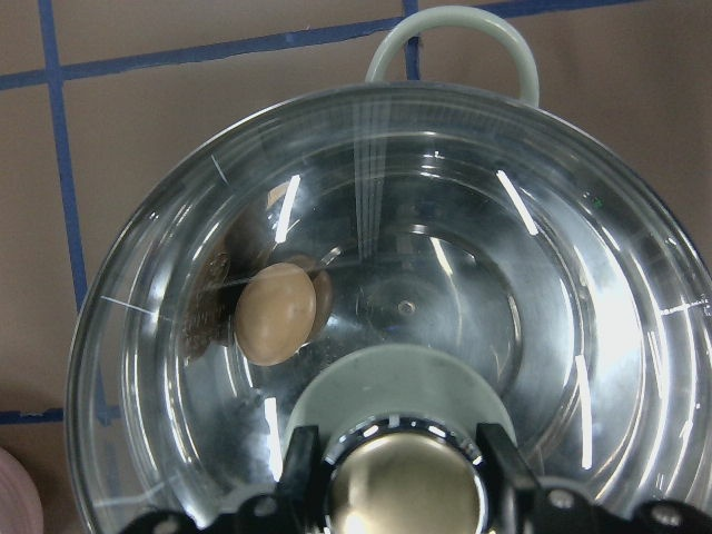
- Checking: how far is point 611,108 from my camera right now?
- roughly 317 mm
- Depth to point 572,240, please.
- roughly 231 mm
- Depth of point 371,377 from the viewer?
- roughly 158 mm
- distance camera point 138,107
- roughly 348 mm
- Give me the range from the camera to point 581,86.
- roughly 317 mm
